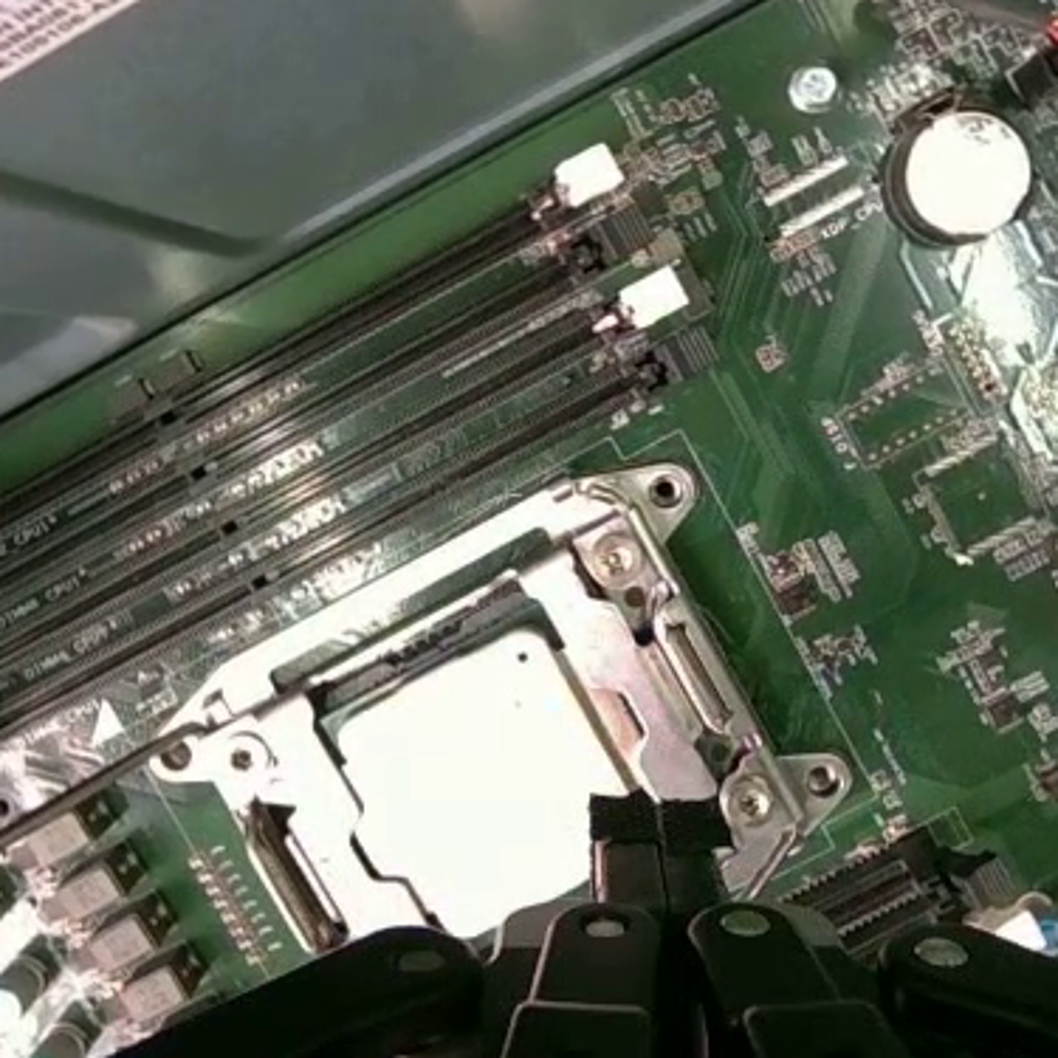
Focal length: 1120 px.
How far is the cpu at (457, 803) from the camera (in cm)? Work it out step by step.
Physical span ~ 4.3 cm
Opposite edges: (367, 854), (594, 728)
Span in the image = sqrt((594 - 367)**2 + (854 - 728)**2) = 260 px
Distance = focal length * physical span / span in the image = 1120 * 4.3 / 260 = 18.5 cm
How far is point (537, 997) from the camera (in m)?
0.093
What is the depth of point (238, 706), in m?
0.187
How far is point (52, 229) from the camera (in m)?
0.118
